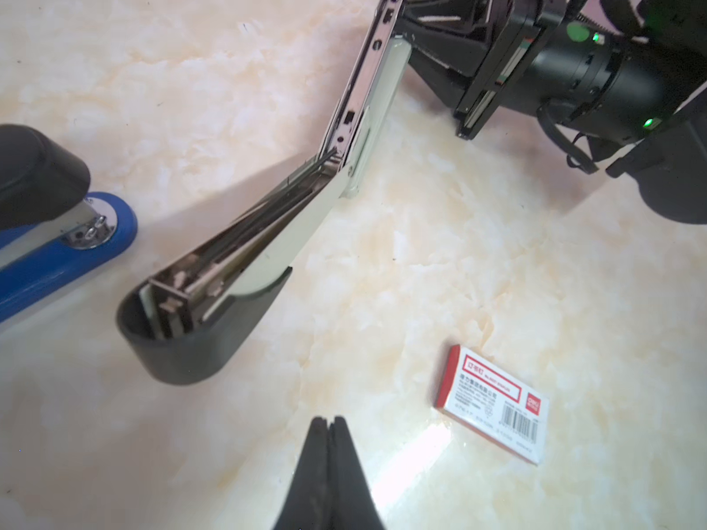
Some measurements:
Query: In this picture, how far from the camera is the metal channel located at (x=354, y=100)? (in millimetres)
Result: 192 millimetres, roughly.
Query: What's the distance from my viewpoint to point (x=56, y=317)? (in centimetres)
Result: Point (x=56, y=317) sits about 13.5 centimetres away.
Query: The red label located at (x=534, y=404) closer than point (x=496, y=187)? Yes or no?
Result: yes
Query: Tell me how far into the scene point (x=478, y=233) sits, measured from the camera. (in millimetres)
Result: Around 246 millimetres.
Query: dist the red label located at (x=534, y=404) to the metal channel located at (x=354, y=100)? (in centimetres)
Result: Looks like 21.7 centimetres.
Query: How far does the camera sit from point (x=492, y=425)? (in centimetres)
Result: Roughly 18.9 centimetres.
